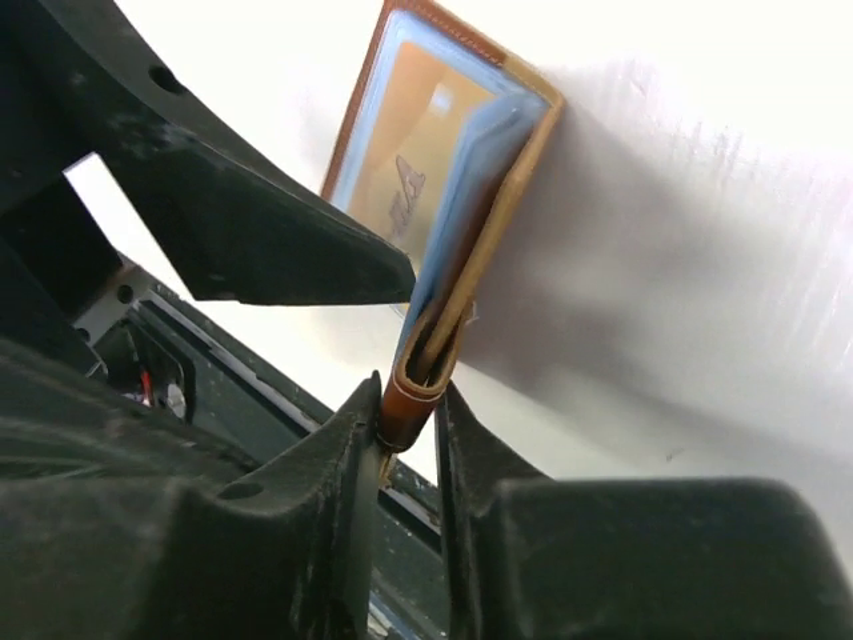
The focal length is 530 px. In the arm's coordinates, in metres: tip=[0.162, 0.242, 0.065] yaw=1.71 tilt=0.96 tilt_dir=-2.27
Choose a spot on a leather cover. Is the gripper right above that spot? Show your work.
Leather cover: pixel (428, 359)
Where the gripper would land: (514, 354)
Gap right in the image: about 0.017 m, ignoring height (the point only appears left of the landing spot because of the viewpoint)
Gap up in the image: about 0.015 m
Image right, in the arm's axes = (cos(yaw), sin(yaw)) = (cos(1.71), sin(1.71)) = (-0.139, 0.990)
Image up, in the arm's axes = (-sin(yaw), cos(yaw)) = (-0.990, -0.139)
Move = gap right * image right + gap up * image up = 0.017 * (-0.139, 0.990) + 0.015 * (-0.990, -0.139) = (-0.017, 0.015) m
New position = tip + move = (0.162, 0.242) + (-0.017, 0.015) = (0.145, 0.257) m
Length of the move = sqrt((-0.017)^2 + 0.015^2) = 0.023 m
Lined up (within 0.02 m)? 0.023 >= 0.02, so no
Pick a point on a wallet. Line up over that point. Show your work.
Wallet: pixel (451, 119)
Where the gripper would land: (514, 354)
Gap right in the image: about -0.020 m
Gap up in the image: about 0.081 m
Image right, in the arm's axes = (cos(yaw), sin(yaw)) = (cos(1.71), sin(1.71)) = (-0.139, 0.990)
Image up, in the arm's axes = (-sin(yaw), cos(yaw)) = (-0.990, -0.139)
Move = gap right * image right + gap up * image up = -0.020 * (-0.139, 0.990) + 0.081 * (-0.990, -0.139) = (-0.077, -0.031) m
New position = tip + move = (0.162, 0.242) + (-0.077, -0.031) = (0.085, 0.211) m
Length of the move = sqrt((-0.077)^2 + (-0.031)^2) = 0.083 m
Lined up already (within 0.02 m)? 0.083 >= 0.02, so no
